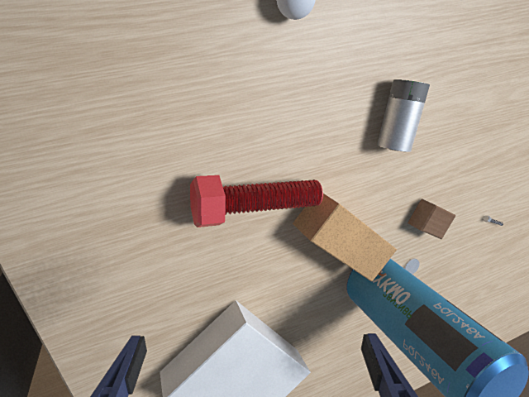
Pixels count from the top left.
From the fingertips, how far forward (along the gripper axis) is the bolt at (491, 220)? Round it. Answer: About 22 centimeters, forward only.
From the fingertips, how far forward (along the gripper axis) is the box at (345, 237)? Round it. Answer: About 13 centimeters, forward only.
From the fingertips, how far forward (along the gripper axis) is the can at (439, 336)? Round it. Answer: About 8 centimeters, forward only.
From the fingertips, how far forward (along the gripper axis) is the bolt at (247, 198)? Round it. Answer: About 12 centimeters, forward only.
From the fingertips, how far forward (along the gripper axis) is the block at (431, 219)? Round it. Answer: About 18 centimeters, forward only.
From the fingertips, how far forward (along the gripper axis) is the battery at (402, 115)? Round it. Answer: About 17 centimeters, forward only.
